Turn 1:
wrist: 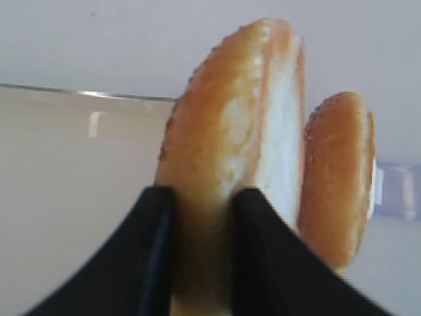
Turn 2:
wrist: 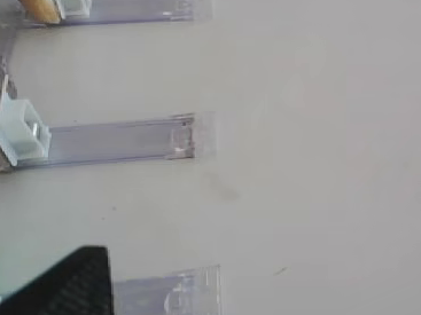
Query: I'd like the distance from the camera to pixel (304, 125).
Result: 40.2 cm
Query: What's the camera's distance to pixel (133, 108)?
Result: 42.7 cm
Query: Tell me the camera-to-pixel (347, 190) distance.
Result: 36.5 cm
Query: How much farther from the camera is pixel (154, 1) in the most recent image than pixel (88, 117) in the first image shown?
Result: 13.2 cm
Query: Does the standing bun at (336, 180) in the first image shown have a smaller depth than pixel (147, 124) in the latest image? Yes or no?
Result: yes
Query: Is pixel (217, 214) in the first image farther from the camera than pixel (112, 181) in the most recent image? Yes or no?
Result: no
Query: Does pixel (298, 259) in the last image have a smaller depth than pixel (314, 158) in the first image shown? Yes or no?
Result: no
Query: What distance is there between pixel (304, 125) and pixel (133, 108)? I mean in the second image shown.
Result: 12.8 cm
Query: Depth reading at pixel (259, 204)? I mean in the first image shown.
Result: 10.9 cm
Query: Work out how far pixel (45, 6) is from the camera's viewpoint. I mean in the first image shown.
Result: 37.7 cm
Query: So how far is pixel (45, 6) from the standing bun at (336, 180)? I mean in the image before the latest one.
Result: 24.3 cm
